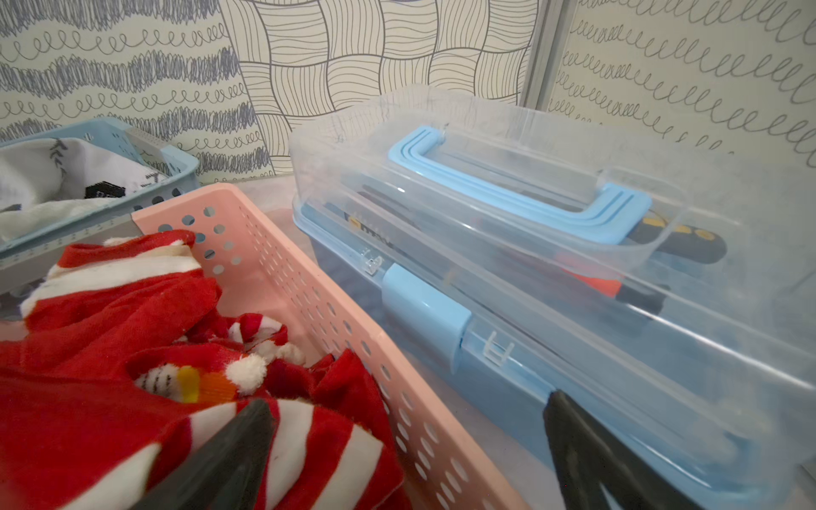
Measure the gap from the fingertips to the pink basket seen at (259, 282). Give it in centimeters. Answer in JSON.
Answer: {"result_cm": 19.3}
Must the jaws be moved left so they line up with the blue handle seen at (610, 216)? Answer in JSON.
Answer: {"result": false}
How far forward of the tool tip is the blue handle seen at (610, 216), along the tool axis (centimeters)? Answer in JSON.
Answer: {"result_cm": 4.8}
